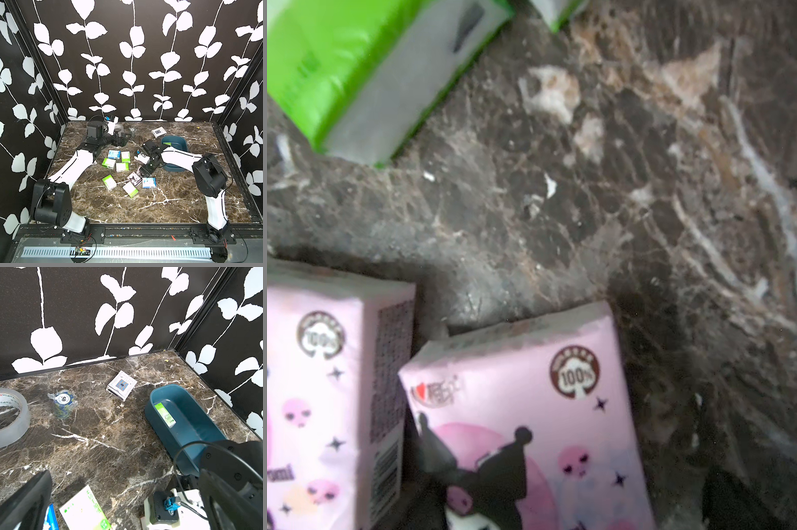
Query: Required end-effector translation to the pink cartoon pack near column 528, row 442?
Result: left by 11 millimetres / up by 23 millimetres / back by 6 millimetres
